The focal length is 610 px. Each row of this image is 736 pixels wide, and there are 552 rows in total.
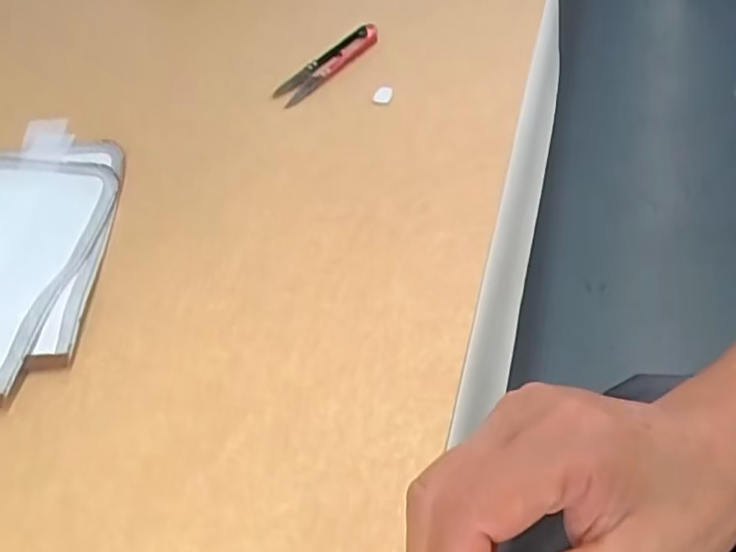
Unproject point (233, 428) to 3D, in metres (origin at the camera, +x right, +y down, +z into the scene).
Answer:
(-0.075, 0.085, 0.343)

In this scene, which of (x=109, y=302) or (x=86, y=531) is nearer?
(x=86, y=531)

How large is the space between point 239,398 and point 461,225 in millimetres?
176

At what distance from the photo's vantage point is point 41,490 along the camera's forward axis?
33.0 centimetres

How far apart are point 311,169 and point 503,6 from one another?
1.097 ft

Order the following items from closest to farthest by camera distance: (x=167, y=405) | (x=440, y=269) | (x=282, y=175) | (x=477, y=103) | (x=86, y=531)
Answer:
(x=86, y=531) → (x=167, y=405) → (x=440, y=269) → (x=282, y=175) → (x=477, y=103)

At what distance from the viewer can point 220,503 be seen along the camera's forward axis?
32.0 cm

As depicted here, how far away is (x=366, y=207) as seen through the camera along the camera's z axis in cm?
42.0

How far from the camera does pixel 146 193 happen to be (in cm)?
44.7

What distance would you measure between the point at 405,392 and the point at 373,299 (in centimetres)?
6.5

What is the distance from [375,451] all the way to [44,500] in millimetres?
178

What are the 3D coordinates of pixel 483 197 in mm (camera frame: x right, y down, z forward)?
(78, -53, 412)

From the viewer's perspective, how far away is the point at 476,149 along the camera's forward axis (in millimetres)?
446

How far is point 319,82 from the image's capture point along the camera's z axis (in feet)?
1.582

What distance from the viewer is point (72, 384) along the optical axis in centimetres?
36.1

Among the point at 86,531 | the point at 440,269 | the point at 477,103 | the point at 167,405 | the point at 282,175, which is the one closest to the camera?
the point at 86,531

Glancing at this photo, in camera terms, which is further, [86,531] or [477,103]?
[477,103]

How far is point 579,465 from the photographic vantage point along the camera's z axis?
0.575 feet

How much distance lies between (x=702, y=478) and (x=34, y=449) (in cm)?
32.8

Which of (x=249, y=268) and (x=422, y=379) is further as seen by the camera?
(x=249, y=268)

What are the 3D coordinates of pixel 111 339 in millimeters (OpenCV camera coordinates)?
(-159, 39, 379)

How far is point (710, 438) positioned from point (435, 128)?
1.006ft

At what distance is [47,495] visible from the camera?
0.328m
